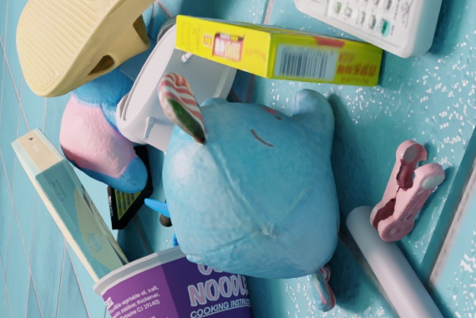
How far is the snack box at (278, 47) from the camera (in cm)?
49.2
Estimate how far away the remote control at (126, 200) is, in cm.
88.7
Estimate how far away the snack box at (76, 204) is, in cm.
85.5
